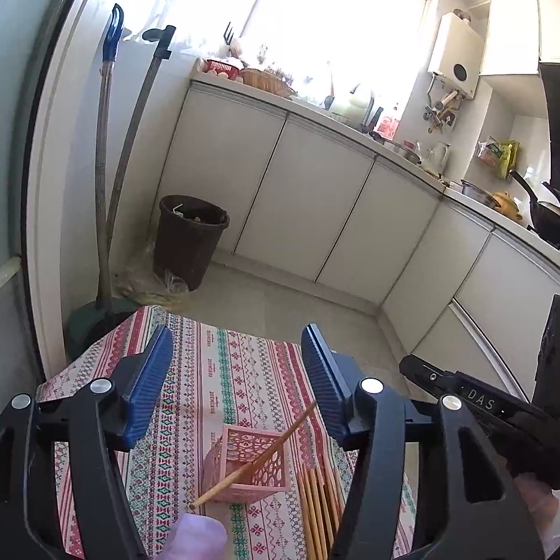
**Question:** Does the dark bin stretch wider than 9 centimeters? (Y/N)
**Answer:** Y

**Question:** The pink lattice holder or the dark bin: which one is nearer the camera?
**Answer:** pink lattice holder

